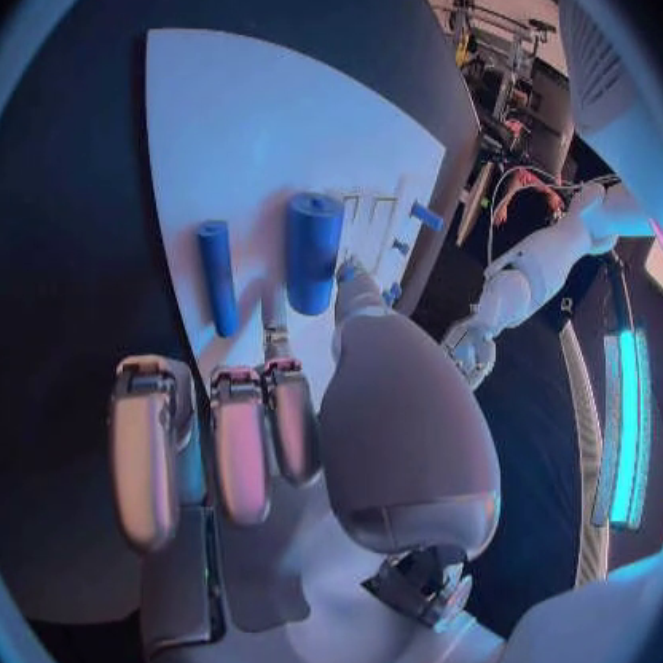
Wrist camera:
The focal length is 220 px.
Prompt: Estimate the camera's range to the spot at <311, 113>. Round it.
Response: ~10 cm.

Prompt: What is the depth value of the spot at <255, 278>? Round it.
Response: ~13 cm.

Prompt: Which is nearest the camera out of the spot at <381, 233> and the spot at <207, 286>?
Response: The spot at <207, 286>.

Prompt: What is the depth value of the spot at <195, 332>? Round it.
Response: ~11 cm.

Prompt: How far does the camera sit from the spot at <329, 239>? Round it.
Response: ~11 cm.

